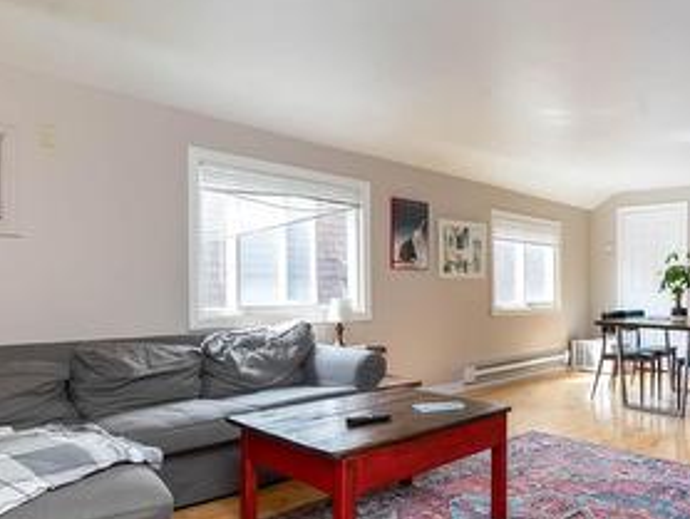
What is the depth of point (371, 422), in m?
2.529
